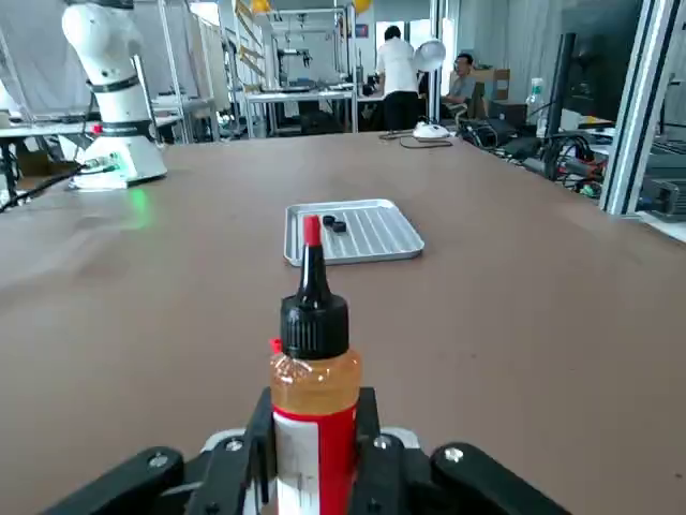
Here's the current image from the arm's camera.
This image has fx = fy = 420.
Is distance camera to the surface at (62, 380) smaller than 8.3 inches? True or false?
False
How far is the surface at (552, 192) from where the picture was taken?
Estimated at 33.3 inches.
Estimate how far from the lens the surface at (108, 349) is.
About 16.1 inches.
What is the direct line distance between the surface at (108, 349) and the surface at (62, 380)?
I get 1.9 inches.
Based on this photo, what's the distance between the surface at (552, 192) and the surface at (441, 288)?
Around 19.6 inches.
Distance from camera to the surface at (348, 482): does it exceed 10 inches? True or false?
False
